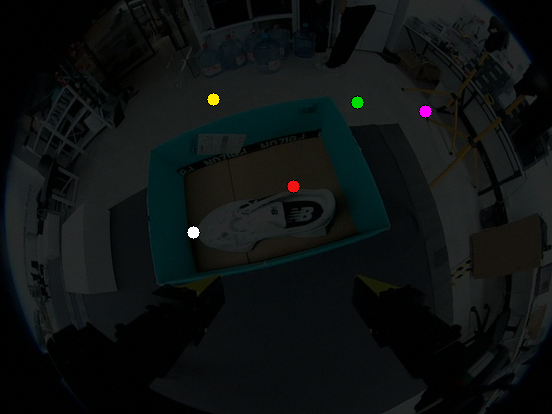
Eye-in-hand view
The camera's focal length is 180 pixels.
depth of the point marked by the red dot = 425 mm.
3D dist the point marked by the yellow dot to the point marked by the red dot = 1750 mm.
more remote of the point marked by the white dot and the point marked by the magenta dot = The point marked by the magenta dot.
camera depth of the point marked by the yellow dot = 1502 mm.
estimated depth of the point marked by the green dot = 1435 mm.
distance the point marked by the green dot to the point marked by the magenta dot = 941 mm.
